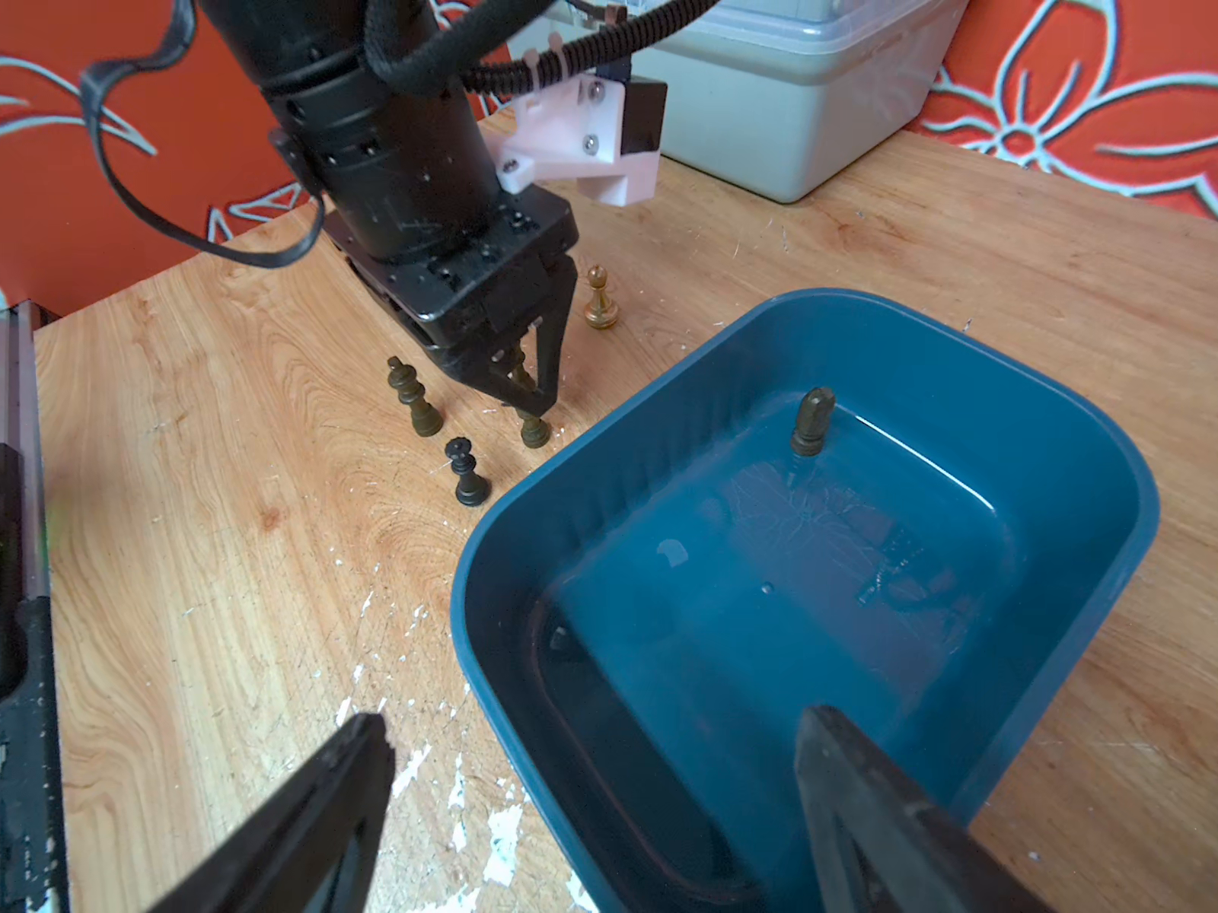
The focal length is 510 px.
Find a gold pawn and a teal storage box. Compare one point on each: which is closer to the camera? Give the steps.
Gold pawn: pixel (600, 297), depth ≈ 36.5 cm
Teal storage box: pixel (787, 601), depth ≈ 23.7 cm
Depths: 23.7 < 36.5
Closer to the camera: teal storage box
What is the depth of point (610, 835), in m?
0.183
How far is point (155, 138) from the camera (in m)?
0.495
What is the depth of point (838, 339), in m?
0.273
